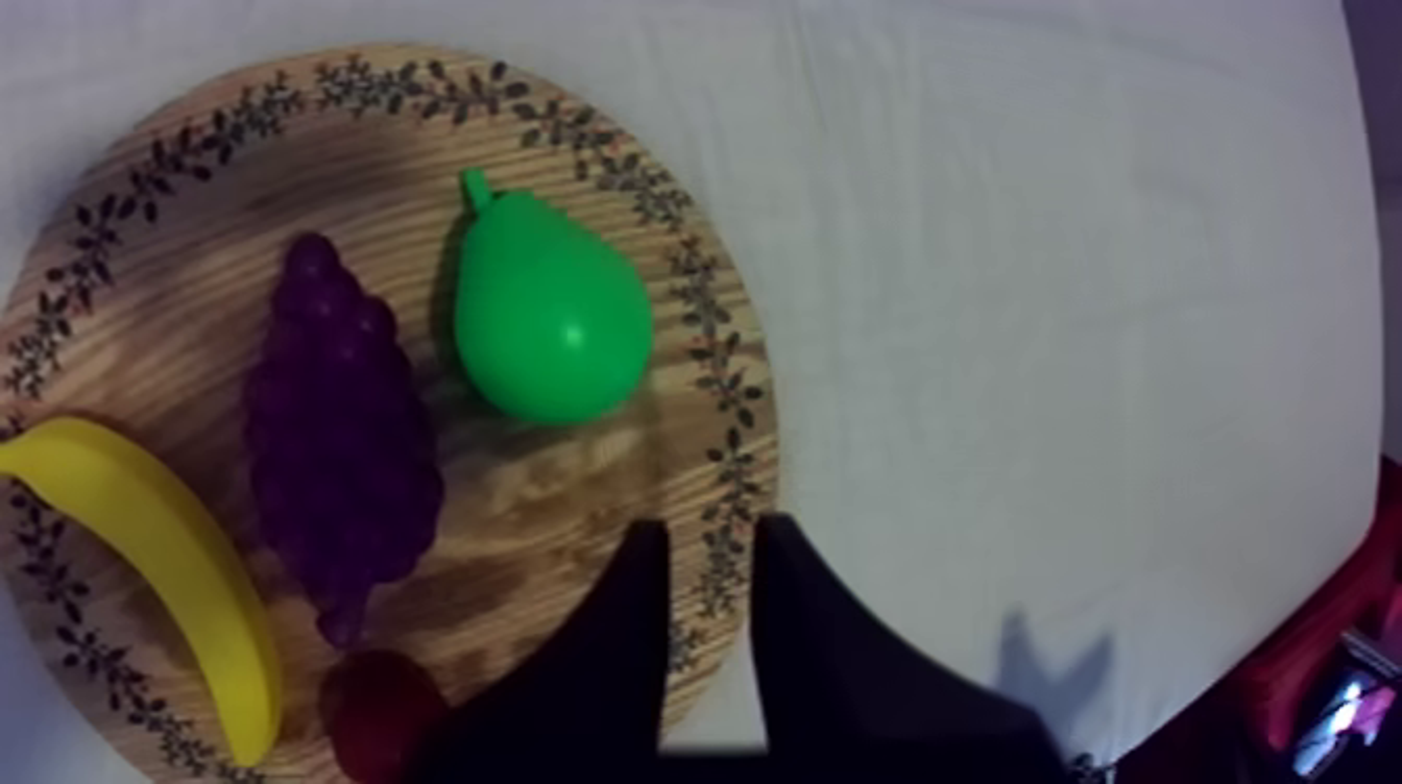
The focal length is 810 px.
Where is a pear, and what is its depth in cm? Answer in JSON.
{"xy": [547, 324], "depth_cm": 26.7}
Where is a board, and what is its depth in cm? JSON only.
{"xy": [720, 397], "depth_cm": 35.0}
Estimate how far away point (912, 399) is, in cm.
40.2
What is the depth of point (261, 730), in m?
0.257
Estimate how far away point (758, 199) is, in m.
0.365
